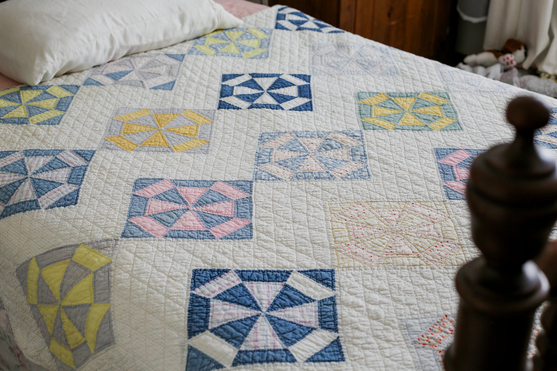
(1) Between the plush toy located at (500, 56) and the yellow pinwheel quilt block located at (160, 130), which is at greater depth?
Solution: The plush toy
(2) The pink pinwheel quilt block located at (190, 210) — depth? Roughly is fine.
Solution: Approximately 1.6 m
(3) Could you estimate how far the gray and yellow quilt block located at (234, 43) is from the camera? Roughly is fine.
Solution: Approximately 2.3 m
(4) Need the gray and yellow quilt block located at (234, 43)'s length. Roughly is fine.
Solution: Approximately 0.2 m
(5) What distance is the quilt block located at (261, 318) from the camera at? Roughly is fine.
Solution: Approximately 1.4 m
